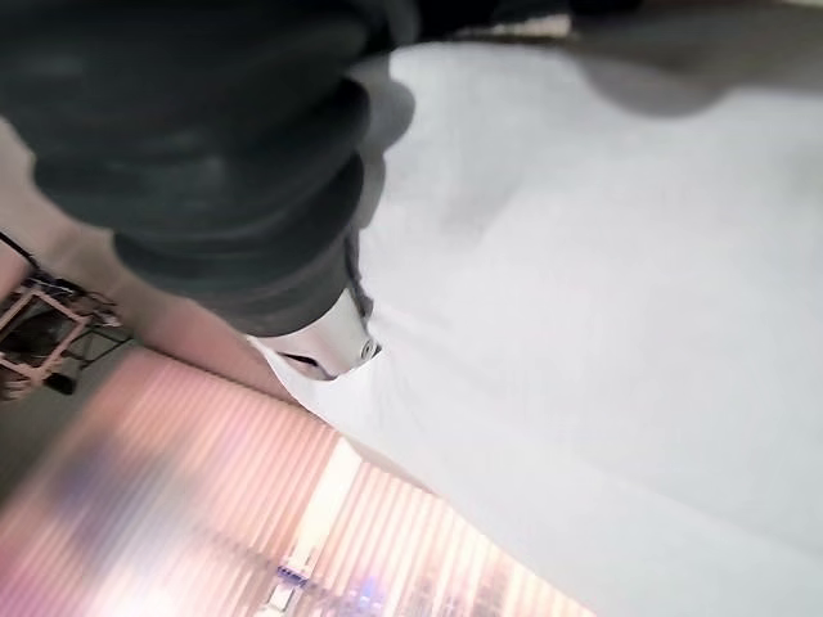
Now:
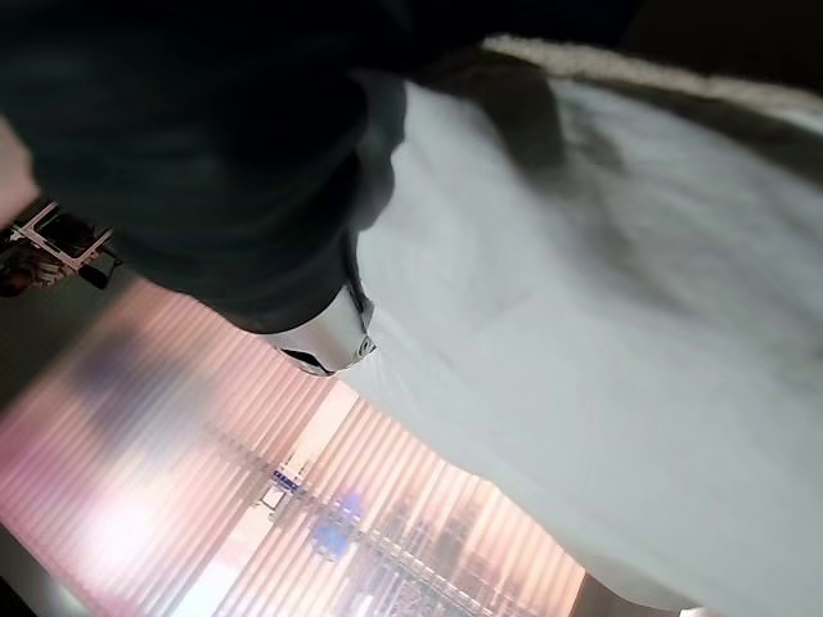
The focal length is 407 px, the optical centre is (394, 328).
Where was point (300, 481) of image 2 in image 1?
[308, 573]
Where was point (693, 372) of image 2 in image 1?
out of view
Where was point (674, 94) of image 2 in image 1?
out of view
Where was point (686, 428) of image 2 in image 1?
out of view
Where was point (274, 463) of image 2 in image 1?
[277, 557]
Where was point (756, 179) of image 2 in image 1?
out of view
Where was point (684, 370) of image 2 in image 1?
out of view
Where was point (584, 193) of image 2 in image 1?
out of view
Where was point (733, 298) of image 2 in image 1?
out of view
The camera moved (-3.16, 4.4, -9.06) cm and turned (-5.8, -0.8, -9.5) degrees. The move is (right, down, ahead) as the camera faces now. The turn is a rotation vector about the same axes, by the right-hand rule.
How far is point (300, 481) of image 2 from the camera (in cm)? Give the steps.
Same point in image 1: (308, 573)
Lens distortion: small
Corrected for the turn = (308, 573) rotated by (5.8, 0.8, 9.5) degrees = (284, 504)
Shift in y = 504 - 481 = 23 px
Pixels from centre = 504 - 328 = 176 px
Depth = (focal length * move down - pixels from centre * move ahead) / shift = (407 * 4.4 - 176 * (-9.06)) / 23 = (1790.8 - (-1594.56)) / 23 = 3385.36 / 23 = 147.2 cm
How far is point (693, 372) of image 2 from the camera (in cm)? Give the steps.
Same point in image 1: out of view, so can't triangulate
Depth by eye: about 7.8 cm
